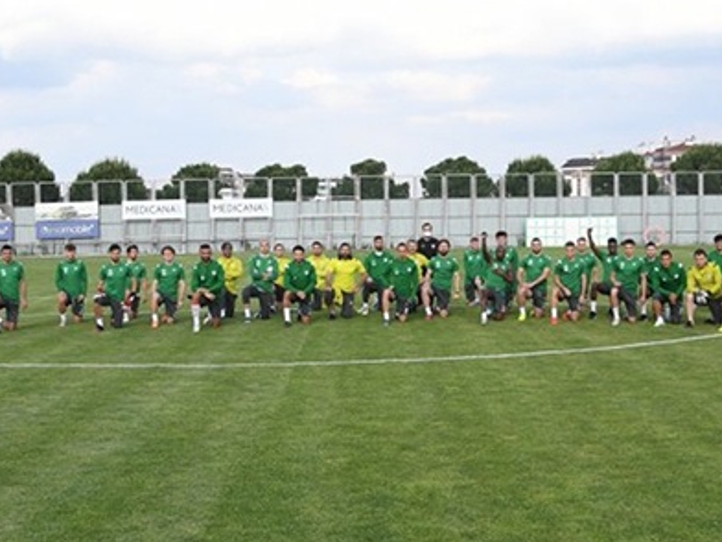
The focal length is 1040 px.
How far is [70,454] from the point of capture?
10288 mm

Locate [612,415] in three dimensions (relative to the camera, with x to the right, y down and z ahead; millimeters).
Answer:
(2790, 1605, 11503)

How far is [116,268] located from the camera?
2278 centimetres

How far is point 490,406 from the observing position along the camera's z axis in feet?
40.3

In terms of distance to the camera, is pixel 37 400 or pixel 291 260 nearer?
pixel 37 400

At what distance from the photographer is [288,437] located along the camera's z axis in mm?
10752

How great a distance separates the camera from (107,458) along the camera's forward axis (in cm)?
1009

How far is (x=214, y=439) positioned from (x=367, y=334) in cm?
950

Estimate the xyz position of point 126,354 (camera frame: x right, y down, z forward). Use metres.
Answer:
(-3.98, 1.42, 17.81)

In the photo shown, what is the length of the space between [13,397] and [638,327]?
12.0m

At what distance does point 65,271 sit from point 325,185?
4769cm

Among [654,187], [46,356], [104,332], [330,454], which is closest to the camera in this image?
[330,454]

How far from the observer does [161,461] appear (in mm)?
9878

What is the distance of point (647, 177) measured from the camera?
69925mm

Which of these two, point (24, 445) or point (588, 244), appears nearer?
point (24, 445)

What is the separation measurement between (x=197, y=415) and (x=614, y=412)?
4764mm

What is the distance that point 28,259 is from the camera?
220ft

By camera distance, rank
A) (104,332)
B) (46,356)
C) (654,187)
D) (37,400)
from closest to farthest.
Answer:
(37,400) < (46,356) < (104,332) < (654,187)

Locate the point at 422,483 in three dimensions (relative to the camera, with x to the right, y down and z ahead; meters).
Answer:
(0.52, 1.80, 8.82)

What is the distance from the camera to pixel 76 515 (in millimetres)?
8185

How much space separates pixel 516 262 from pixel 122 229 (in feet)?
170

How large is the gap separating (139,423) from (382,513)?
4.62 metres

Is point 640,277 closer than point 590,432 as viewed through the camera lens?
No
